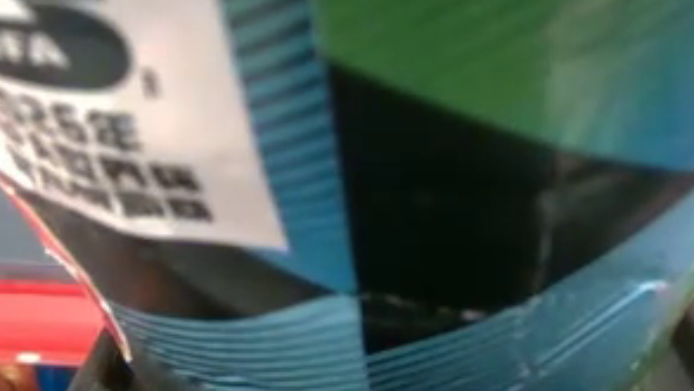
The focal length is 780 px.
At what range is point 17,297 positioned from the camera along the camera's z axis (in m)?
0.35

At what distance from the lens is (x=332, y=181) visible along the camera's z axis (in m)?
0.04

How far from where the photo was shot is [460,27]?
34mm

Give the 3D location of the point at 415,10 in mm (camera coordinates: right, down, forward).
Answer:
(3, -8, 33)

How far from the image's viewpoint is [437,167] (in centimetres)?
4.0

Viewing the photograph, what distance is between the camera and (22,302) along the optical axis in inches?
13.73

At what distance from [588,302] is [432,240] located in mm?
13

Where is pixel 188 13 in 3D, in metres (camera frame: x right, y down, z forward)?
(-0.007, -0.008, 0.034)

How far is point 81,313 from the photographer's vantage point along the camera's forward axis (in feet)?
1.15

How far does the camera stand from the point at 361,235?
0.143 ft

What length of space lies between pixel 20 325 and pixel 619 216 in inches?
14.02

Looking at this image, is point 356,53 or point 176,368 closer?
point 356,53

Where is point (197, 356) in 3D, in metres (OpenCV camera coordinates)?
(-0.011, 0.012, 0.056)

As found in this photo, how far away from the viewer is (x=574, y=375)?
0.06 meters

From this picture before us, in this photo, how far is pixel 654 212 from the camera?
0.149ft

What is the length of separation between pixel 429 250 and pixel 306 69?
14 millimetres

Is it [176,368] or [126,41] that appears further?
[176,368]

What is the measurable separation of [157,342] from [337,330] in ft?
0.05
